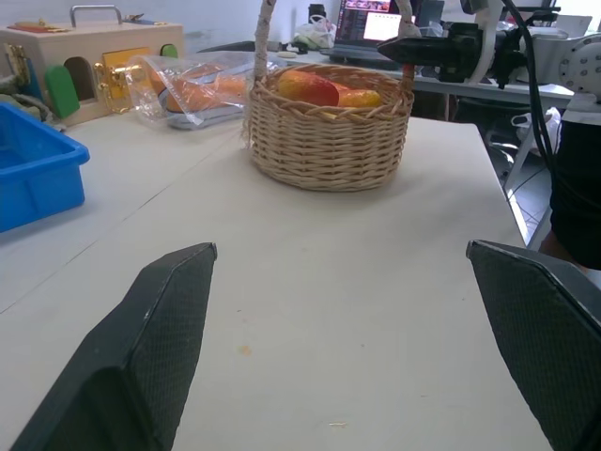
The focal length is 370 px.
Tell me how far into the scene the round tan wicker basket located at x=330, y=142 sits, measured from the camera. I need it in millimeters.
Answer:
402 millimeters
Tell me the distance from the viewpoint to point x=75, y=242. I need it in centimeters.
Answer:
34.1 centimeters
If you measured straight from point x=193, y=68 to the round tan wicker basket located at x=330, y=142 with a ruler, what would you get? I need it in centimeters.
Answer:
34.7 centimeters
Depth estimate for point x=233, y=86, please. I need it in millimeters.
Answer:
629 millimeters
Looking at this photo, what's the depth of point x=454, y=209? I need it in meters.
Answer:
0.433 meters
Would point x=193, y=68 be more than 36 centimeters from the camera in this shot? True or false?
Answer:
true
